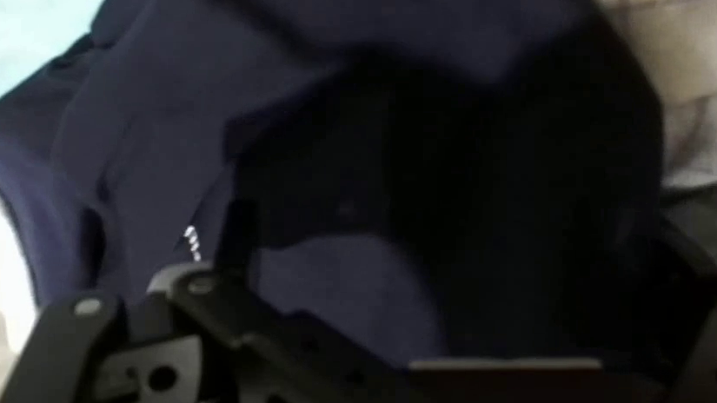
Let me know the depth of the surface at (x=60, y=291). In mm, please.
243
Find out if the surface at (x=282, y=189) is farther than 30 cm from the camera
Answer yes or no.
no
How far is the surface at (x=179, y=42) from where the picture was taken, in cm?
15.9
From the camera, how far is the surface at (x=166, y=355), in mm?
112
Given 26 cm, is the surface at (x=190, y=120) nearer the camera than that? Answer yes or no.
yes
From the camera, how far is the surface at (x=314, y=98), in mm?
156
